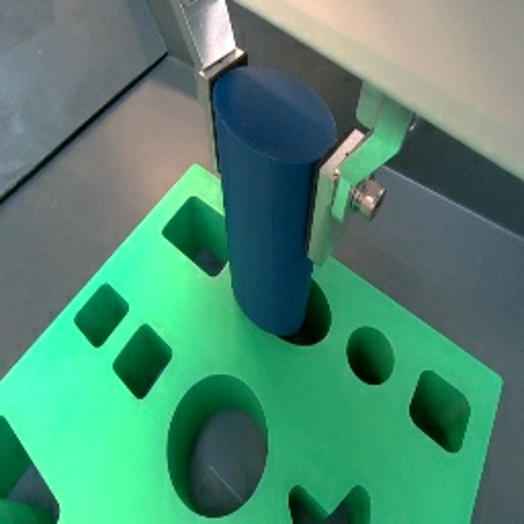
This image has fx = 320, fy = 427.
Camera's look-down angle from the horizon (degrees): 55
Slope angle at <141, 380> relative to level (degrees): 85
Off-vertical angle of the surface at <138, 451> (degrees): 89
